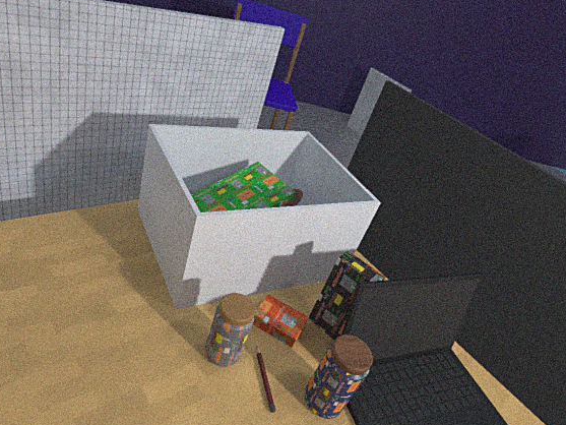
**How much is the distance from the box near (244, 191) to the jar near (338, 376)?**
Approximately 43.9 centimetres.

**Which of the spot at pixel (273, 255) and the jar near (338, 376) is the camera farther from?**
The spot at pixel (273, 255).

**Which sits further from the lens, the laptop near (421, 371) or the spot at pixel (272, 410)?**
The laptop near (421, 371).

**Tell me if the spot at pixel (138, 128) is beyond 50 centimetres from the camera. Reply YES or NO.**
YES.

